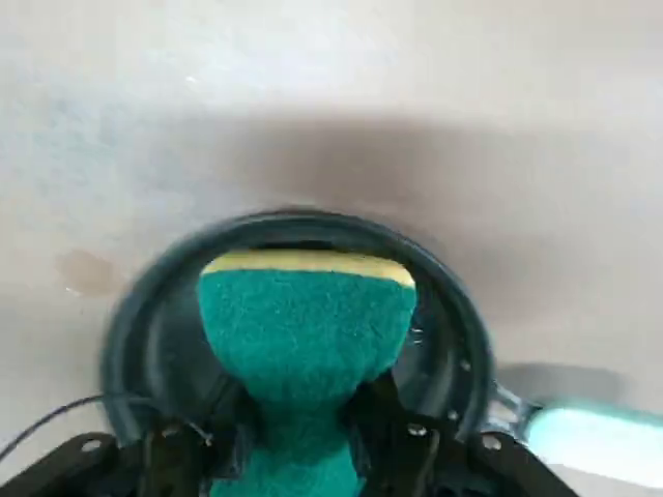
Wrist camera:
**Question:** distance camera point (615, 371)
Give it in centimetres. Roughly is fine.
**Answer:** ~20 centimetres

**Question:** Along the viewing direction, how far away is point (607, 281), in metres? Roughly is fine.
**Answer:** ~0.18 metres

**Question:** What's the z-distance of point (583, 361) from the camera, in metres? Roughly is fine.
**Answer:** ~0.20 metres

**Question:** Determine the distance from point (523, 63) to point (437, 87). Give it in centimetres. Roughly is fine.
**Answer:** ~3 centimetres

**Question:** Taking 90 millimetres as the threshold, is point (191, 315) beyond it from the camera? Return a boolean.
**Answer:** true

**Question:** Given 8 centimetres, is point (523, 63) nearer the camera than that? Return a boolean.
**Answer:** false

